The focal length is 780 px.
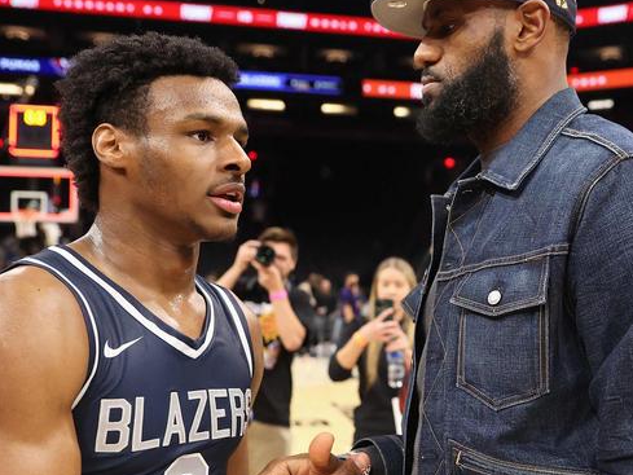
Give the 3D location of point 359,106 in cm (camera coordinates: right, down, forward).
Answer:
(96, -293, 1740)

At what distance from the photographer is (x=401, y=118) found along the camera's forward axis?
1803cm

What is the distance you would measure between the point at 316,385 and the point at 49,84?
8772 millimetres

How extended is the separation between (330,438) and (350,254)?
18780mm

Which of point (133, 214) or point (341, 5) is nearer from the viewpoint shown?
point (133, 214)

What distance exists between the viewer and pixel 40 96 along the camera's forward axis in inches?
605

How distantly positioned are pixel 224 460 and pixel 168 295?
1.34 ft

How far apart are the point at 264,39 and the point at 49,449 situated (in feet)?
53.1

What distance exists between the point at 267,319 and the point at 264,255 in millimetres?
378

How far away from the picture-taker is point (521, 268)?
1.39 meters

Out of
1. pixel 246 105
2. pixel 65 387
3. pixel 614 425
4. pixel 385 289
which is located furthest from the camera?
pixel 246 105

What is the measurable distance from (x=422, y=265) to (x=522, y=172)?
3.41m

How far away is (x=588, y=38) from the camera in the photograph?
17133 millimetres

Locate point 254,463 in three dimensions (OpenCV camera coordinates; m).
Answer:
(-0.35, 1.29, 4.48)

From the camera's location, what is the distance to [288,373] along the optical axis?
4.49 meters

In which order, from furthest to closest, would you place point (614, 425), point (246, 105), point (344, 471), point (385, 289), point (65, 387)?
point (246, 105) → point (385, 289) → point (344, 471) → point (65, 387) → point (614, 425)

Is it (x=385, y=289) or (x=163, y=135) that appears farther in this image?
(x=385, y=289)

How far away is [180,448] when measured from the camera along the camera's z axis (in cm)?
169

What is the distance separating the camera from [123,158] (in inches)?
70.1

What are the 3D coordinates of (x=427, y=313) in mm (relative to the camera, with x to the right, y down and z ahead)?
(236, 161, 1655)

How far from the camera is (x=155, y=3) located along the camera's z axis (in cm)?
1490

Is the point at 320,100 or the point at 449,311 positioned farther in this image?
the point at 320,100

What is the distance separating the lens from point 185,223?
5.86ft
